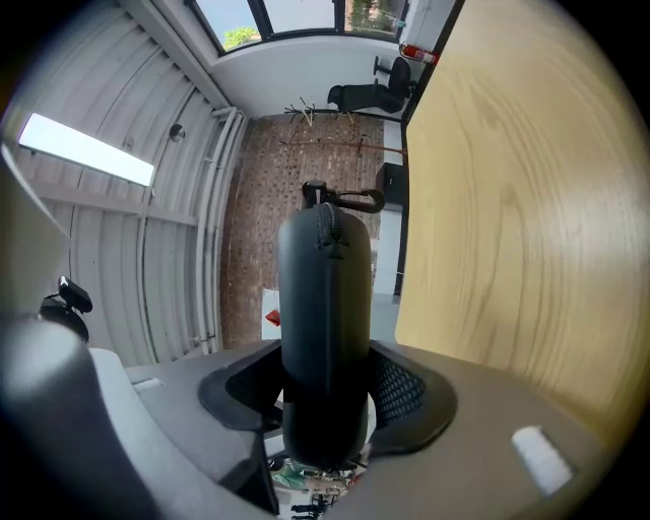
Operator: Please report the distance between the lens and the surface at column 382, row 317.
Robot: 4.3 ft
Operator: Find the distance between the surface at column 438, row 334 and the camera.
Robot: 0.6 ft
Operator: which is deeper the surface at column 258, row 331 or the surface at column 201, row 279
Robot: the surface at column 258, row 331
Operator: Camera-to-surface at column 224, row 322 range?
Robot: 6.6 ft
Operator: Straight-line distance, the surface at column 267, row 153 to the surface at column 438, row 334?
Robot: 8.4 ft
